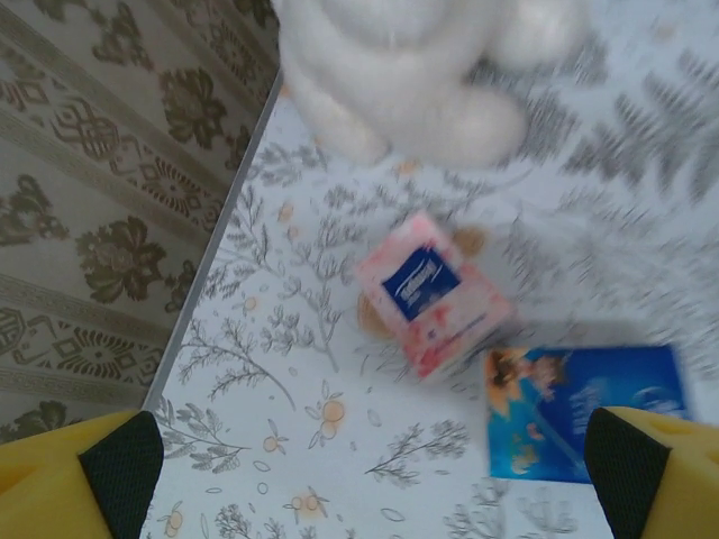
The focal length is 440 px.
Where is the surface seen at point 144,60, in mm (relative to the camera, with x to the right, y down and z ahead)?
(-164, -157, 323)

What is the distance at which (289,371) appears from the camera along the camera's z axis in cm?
25.8

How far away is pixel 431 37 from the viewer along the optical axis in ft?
0.610

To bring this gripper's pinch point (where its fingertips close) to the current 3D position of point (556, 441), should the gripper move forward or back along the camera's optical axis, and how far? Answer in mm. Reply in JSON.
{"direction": "forward", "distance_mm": 73}

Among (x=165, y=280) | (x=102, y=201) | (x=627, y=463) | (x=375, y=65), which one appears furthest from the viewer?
(x=165, y=280)

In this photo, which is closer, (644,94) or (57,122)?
(644,94)

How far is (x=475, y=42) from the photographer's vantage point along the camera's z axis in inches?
8.56

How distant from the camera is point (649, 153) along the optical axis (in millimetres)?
221

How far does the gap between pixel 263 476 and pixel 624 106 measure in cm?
28.3

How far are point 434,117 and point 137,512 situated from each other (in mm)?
205

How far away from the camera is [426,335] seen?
20.4 centimetres

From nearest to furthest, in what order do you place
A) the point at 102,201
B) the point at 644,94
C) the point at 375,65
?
1. the point at 375,65
2. the point at 644,94
3. the point at 102,201

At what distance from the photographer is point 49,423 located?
0.972ft

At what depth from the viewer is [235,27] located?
0.395m

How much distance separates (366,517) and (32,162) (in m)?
0.284

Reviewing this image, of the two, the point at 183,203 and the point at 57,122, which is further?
the point at 183,203

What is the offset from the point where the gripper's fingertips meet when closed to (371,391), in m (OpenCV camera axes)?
(0.002, 0.030, 0.140)

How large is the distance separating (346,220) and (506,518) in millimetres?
183

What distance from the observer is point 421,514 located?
0.663ft

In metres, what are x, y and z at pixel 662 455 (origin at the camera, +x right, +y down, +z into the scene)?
(0.049, 0.030, 0.070)

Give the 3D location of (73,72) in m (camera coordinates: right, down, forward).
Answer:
(-0.189, -0.129, 0.282)

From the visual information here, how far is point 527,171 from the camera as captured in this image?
0.244m

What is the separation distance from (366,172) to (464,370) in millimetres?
143

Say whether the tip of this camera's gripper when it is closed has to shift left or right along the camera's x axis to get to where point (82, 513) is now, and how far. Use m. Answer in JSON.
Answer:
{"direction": "left", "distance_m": 0.048}

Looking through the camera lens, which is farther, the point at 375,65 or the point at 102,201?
the point at 102,201

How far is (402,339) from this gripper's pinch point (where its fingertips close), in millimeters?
117

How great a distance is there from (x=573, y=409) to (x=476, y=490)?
0.202ft
